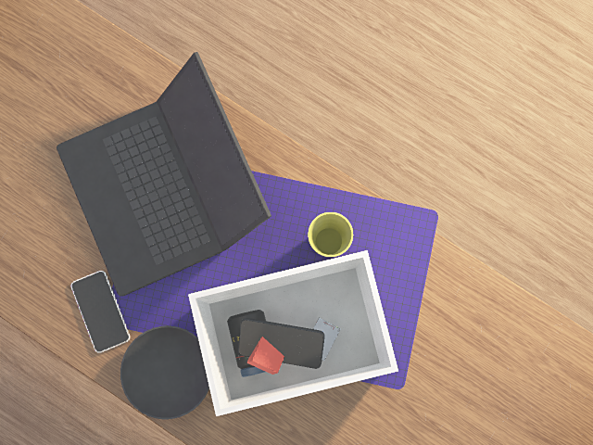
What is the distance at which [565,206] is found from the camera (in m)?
2.36

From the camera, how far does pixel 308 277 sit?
5.231 ft

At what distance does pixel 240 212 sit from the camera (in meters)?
1.55

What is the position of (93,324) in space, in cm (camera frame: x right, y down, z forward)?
(-37.8, 19.0, 163.3)

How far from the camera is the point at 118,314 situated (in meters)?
1.64

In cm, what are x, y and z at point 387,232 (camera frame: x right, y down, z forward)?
(17.2, 1.8, 166.0)

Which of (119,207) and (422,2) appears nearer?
(119,207)

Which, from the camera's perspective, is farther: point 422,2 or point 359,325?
point 422,2

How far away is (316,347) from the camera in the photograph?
1.52 meters

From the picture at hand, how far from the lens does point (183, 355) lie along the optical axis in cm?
162.8

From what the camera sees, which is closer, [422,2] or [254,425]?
[254,425]

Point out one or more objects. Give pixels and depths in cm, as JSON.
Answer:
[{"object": "cup", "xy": [330, 234], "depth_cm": 165.6}, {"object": "phone", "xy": [100, 311], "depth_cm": 163.6}]

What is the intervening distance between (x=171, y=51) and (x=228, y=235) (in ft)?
3.22

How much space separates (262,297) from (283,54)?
988 millimetres

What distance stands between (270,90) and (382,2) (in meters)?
0.40

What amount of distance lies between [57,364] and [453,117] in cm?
124.9

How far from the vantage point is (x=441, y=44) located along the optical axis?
242.5 cm

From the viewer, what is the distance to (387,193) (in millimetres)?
2371
